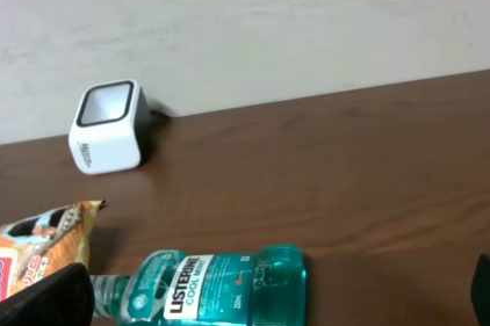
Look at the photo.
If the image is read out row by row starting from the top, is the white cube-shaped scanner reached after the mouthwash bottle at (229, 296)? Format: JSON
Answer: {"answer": "no"}
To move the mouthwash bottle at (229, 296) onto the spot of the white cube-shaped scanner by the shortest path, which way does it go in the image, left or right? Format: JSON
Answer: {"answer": "left"}
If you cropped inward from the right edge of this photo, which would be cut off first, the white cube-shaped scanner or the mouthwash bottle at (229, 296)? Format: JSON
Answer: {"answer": "the mouthwash bottle"}
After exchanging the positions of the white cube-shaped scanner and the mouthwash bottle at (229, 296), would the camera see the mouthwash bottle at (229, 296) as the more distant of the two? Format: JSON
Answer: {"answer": "yes"}
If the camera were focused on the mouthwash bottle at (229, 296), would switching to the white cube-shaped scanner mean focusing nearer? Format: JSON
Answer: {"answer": "no"}
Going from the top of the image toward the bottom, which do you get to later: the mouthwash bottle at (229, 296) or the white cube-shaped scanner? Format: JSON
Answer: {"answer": "the mouthwash bottle"}
